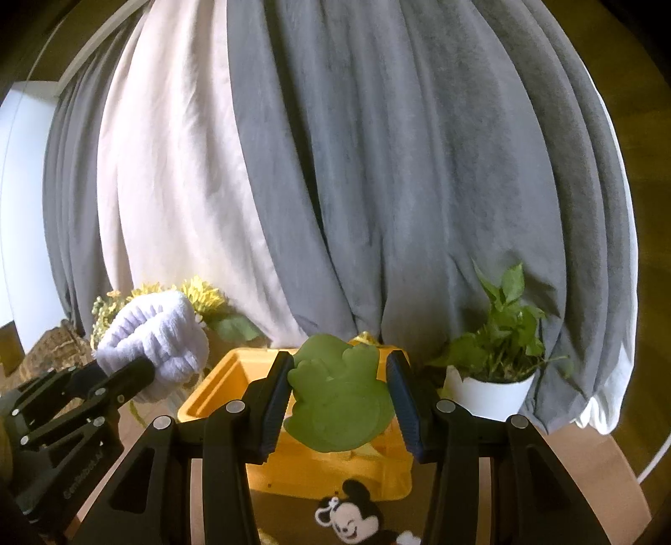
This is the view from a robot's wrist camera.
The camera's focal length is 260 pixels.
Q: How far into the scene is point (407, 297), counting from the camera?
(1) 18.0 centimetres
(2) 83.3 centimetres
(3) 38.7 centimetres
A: 3
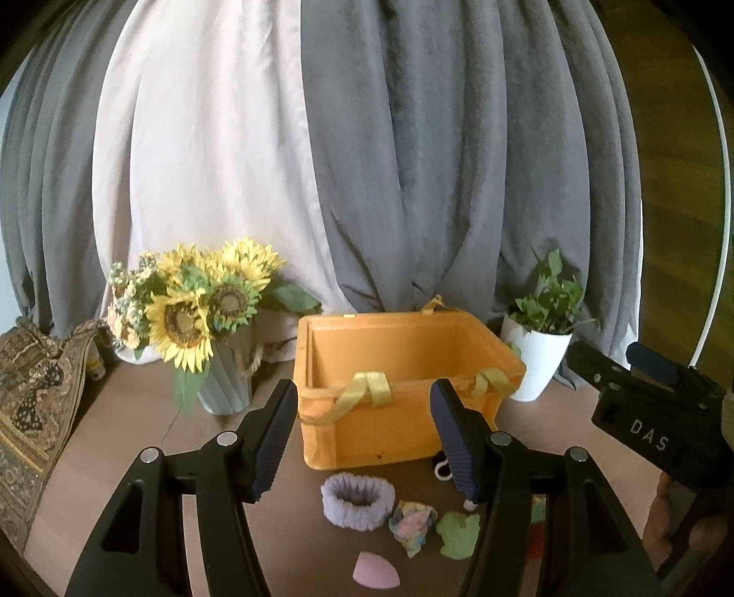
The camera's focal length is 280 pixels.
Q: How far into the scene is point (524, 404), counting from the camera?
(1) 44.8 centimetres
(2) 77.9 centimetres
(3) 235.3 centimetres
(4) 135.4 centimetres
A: 1
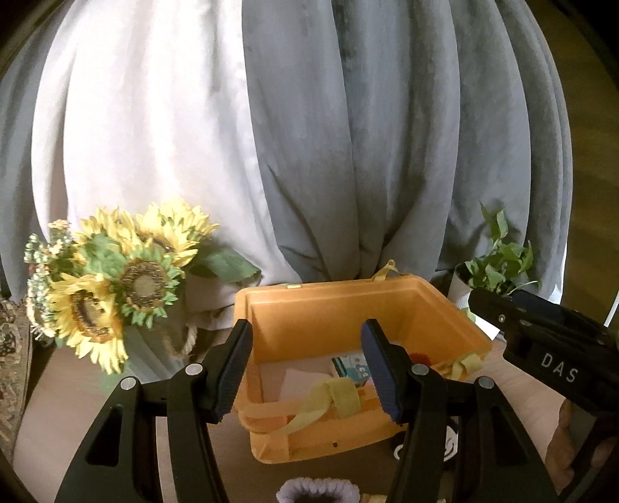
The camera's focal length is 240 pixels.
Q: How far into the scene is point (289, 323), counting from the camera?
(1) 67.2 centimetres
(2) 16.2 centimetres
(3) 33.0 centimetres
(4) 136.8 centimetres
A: 3
